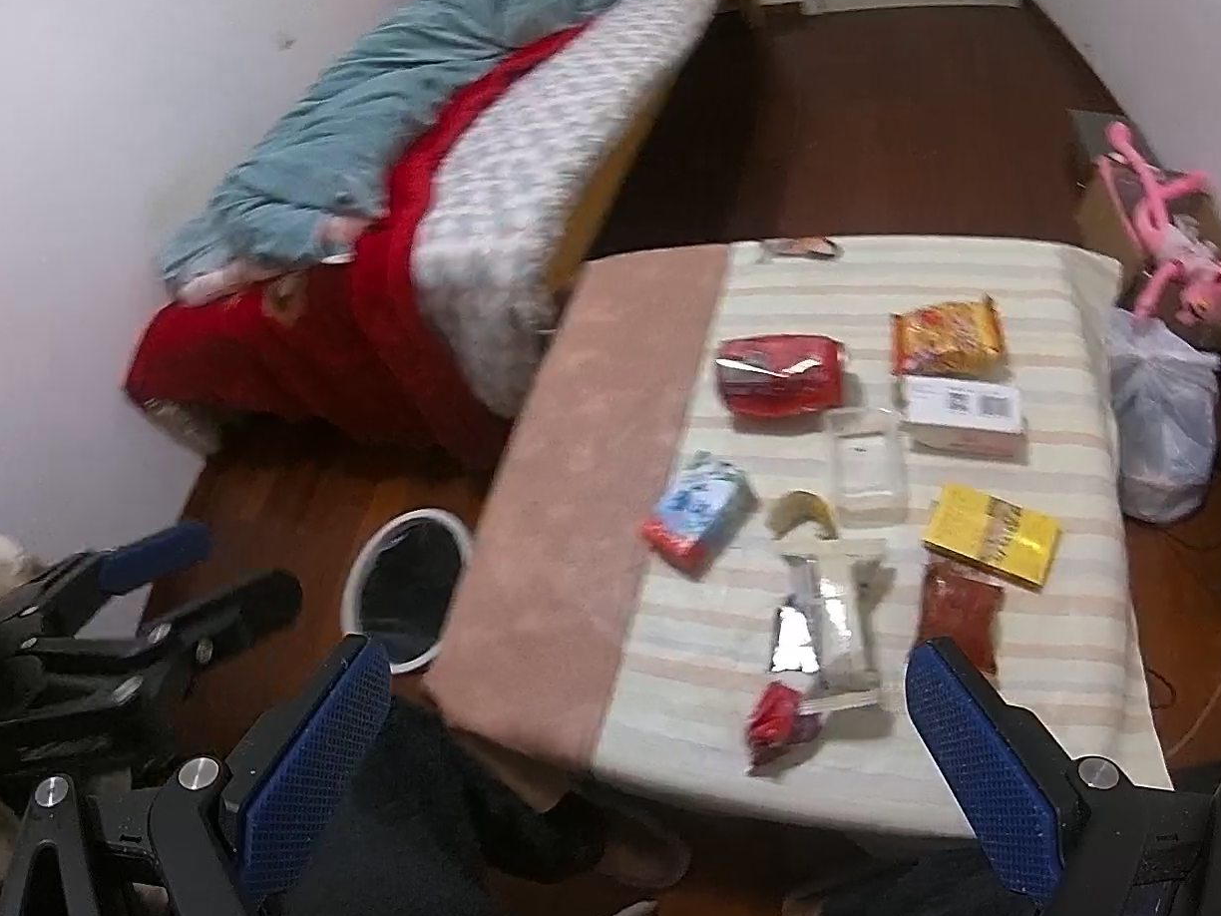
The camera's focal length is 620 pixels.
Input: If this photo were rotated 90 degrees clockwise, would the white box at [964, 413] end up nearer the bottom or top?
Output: Bottom
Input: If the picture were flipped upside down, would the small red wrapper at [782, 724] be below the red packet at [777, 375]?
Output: No
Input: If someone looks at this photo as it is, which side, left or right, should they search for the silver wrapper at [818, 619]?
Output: Right
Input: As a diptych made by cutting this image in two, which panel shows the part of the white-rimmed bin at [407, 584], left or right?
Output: Left
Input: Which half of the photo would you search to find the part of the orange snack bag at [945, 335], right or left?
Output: Right
